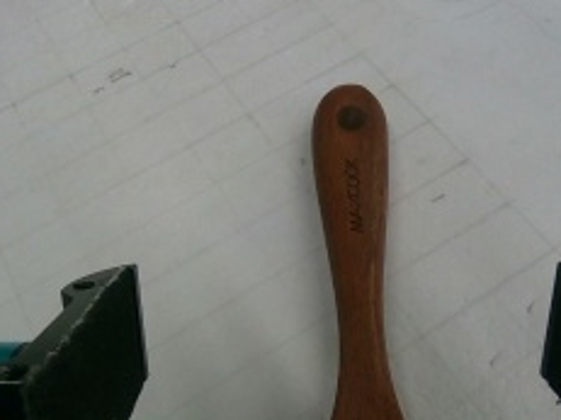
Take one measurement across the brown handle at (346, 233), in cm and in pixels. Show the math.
Actual span ≈ 1.6 cm
Opposite edges: (326, 233), (384, 233)
Span in the image = 384 − 326 = 58 px
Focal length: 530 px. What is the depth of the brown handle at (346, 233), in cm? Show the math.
Depth = focal length × actual span / span in the image = 530 × 1.6 / 58 = 14.6 cm
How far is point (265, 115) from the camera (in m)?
0.183
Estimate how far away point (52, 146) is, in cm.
18.7
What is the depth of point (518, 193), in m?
0.160
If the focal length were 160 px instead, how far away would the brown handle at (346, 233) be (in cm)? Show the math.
Depth = focal length × actual span / span in the image = 160 × 1.6 / 58 = 4.4 cm
